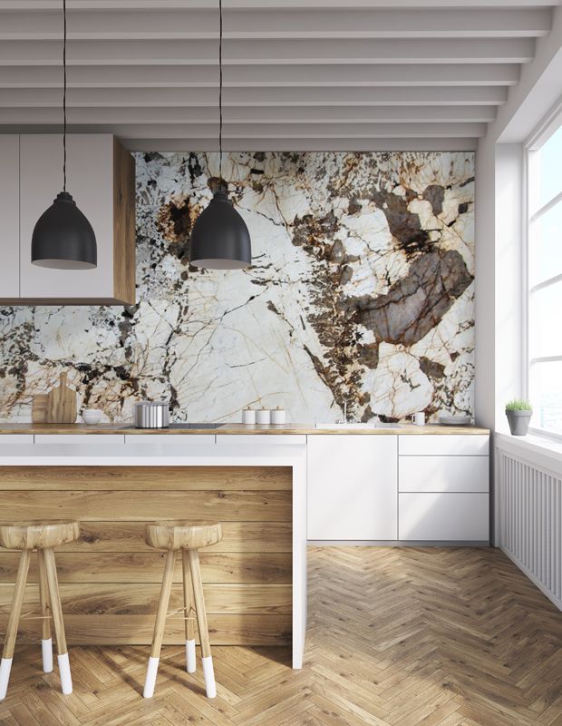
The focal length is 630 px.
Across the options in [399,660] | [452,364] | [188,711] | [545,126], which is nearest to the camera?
[188,711]

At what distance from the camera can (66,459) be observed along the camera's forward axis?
100 inches

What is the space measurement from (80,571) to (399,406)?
2.89 metres

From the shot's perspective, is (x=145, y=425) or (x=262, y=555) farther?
(x=145, y=425)

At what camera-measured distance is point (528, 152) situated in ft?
14.3

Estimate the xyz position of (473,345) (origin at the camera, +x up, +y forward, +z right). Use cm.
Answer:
(14, 496, 151)

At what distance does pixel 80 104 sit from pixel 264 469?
2.77 m

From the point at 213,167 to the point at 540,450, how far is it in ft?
10.6

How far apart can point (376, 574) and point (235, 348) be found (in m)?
2.06

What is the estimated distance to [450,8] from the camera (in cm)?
322

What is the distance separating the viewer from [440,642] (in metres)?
2.86

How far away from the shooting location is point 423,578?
3756 mm

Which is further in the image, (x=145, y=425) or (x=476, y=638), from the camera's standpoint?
(x=145, y=425)

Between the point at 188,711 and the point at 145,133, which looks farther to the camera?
the point at 145,133

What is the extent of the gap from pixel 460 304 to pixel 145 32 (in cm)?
297

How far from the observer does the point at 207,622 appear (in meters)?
2.69

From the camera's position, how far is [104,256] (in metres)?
4.48

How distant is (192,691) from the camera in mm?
2422

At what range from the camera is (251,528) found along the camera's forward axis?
9.19ft

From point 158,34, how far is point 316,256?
84.0 inches

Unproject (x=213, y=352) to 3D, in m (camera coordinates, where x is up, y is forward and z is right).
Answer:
(0.08, 5.02, -0.54)

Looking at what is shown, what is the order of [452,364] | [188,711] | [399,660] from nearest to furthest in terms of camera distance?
[188,711] < [399,660] < [452,364]

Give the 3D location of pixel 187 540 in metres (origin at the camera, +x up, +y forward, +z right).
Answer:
(-0.66, 2.35, -0.35)
